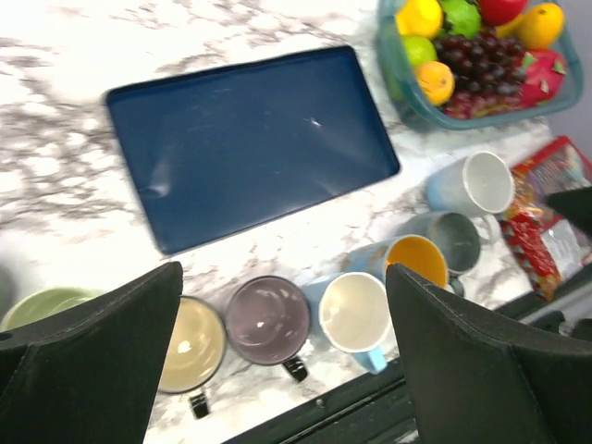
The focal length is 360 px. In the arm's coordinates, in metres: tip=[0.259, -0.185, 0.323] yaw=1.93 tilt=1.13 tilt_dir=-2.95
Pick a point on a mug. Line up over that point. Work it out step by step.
Mug: at (268, 314)
Spot straight below the gripper: (207, 296)
Gap right in the image ≈ 0.068 m
Gap up in the image ≈ -0.020 m
Image right, in the arm's axes = (cos(yaw), sin(yaw)) = (cos(1.93), sin(1.93)) = (-0.352, 0.936)
Image up, in the arm's axes = (-sin(yaw), cos(yaw)) = (-0.936, -0.352)
Move = gap right × image right + gap up × image up = 0.068 × (-0.352, 0.936) + (-0.020) × (-0.936, -0.352) = (-0.005, 0.071) m
Goal = tip + move = (0.259, -0.185) + (-0.005, 0.071) = (0.254, -0.114) m
Distance to move = √((-0.005)² + 0.071²) = 0.071 m
Lined up before moving (within 0.02 m)? 0.071 ≥ 0.02, so no
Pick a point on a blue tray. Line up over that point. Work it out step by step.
Blue tray: at (231, 148)
Spot straight below the gripper: (207, 296)
Gap right in the image ≈ 0.020 m
Gap up in the image ≈ 0.191 m
Image right, in the arm's axes = (cos(yaw), sin(yaw)) = (cos(1.93), sin(1.93)) = (-0.352, 0.936)
Image up, in the arm's axes = (-sin(yaw), cos(yaw)) = (-0.936, -0.352)
Move = gap right × image right + gap up × image up = 0.020 × (-0.352, 0.936) + 0.191 × (-0.936, -0.352) = (-0.186, -0.049) m
Goal = tip + move = (0.259, -0.185) + (-0.186, -0.049) = (0.073, -0.234) m
Distance to move = √((-0.186)² + (-0.049)²) = 0.192 m
Lined up before moving (within 0.02 m)? 0.192 ≥ 0.02, so no
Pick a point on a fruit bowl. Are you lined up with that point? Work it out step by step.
Fruit bowl: at (422, 111)
Spot straight below the gripper: (207, 296)
Gap right in the image ≈ 0.263 m
Gap up in the image ≈ 0.247 m
Image right, in the arm's axes = (cos(yaw), sin(yaw)) = (cos(1.93), sin(1.93)) = (-0.352, 0.936)
Image up, in the arm's axes = (-sin(yaw), cos(yaw)) = (-0.936, -0.352)
Move = gap right × image right + gap up × image up = 0.263 × (-0.352, 0.936) + 0.247 × (-0.936, -0.352) = (-0.324, 0.159) m
Goal = tip + move = (0.259, -0.185) + (-0.324, 0.159) = (-0.065, -0.026) m
Distance to move = √((-0.324)² + 0.159²) = 0.361 m
Lined up (within 0.02 m)? 0.361 ≥ 0.02, so no
